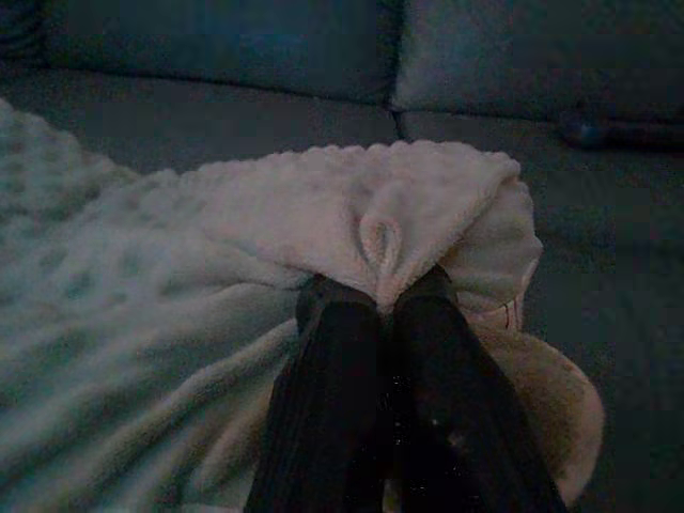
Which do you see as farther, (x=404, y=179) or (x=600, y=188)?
(x=600, y=188)

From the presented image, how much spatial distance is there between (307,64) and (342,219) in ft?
1.989

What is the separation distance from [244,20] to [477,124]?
0.362 m

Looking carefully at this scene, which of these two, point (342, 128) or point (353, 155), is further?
point (342, 128)

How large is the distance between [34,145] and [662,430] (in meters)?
0.375

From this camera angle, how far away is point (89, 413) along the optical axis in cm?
8.6

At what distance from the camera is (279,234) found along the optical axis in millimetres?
106

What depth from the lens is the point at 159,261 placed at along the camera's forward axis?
4.64 inches

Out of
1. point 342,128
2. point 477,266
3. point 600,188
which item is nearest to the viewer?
point 477,266

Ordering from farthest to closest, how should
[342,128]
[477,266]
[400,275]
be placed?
1. [342,128]
2. [477,266]
3. [400,275]

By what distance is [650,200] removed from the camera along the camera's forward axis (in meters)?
0.443

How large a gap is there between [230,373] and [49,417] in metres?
0.036

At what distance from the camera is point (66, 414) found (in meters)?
0.085

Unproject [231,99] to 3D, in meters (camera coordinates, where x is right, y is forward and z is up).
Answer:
(-0.153, 0.590, 0.210)

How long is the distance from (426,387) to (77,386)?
7.4cm

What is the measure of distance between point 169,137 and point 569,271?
0.437 metres

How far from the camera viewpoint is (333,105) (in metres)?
0.627

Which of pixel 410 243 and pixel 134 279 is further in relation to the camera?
pixel 134 279

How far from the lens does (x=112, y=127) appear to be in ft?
1.644

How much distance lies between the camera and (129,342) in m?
0.097

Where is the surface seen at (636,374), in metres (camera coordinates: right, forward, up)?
(0.182, 0.264, -0.075)

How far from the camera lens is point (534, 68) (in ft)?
2.035

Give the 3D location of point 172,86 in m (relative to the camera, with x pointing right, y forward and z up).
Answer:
(-0.240, 0.604, 0.235)
